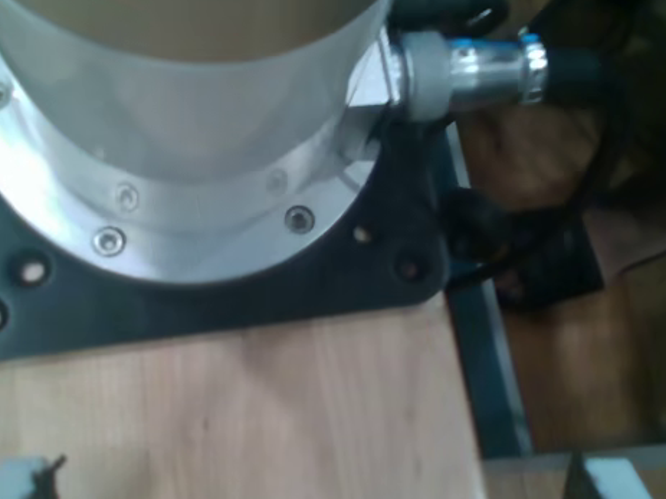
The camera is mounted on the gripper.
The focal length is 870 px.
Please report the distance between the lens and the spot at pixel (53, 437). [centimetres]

Somewhere near 24.3 centimetres.

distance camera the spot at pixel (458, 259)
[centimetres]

The depth is 28.1 centimetres.

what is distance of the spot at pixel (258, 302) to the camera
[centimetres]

About 24.3 centimetres from the camera.

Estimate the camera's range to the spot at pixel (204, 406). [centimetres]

25.2 centimetres from the camera.

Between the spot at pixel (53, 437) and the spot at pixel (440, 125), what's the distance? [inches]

About 5.4 inches.

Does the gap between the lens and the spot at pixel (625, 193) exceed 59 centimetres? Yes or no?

Yes.

